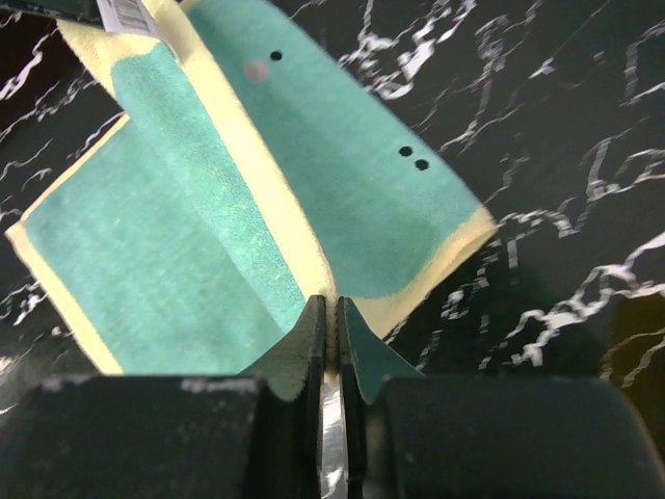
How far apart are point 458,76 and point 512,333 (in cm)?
17.5

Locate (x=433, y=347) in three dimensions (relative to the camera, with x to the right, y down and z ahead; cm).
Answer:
(6.2, 5.9, 25.8)

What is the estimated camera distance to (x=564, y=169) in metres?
0.260

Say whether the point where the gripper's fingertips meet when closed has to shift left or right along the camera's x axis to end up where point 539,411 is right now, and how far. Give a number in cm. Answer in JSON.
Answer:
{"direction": "right", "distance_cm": 1.8}

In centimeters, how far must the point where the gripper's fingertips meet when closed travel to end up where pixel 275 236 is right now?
4.1

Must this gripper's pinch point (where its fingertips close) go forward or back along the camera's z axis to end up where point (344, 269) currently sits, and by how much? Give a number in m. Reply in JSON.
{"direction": "forward", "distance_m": 0.114}

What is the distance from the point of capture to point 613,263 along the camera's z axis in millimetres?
248

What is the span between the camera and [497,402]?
3.3 centimetres

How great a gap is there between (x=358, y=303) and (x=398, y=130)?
121 mm

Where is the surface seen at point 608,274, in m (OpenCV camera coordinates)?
(0.167, 0.013, 0.248)

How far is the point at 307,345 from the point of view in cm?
9.8

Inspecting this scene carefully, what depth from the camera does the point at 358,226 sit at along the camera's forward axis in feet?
0.873

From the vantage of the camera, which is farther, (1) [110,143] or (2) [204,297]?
(1) [110,143]

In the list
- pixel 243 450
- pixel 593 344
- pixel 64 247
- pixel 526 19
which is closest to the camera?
pixel 243 450

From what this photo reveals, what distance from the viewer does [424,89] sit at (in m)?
0.281

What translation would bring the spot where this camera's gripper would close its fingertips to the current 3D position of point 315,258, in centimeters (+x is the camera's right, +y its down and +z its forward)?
(-0.6, -1.8, 0.9)

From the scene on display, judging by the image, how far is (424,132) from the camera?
0.277 m

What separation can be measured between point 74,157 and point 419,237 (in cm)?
27.2

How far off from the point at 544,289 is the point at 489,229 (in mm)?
50

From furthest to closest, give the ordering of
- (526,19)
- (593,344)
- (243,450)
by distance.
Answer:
1. (526,19)
2. (593,344)
3. (243,450)

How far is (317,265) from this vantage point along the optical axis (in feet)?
0.515

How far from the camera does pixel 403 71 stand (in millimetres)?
285

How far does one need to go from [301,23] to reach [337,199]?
141 mm

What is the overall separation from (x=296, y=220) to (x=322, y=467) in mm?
175

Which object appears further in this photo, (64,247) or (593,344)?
(64,247)

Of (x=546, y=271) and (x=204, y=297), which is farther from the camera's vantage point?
(x=204, y=297)

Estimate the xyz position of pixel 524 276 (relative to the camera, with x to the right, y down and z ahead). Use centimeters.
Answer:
(11.8, 1.4, 25.5)
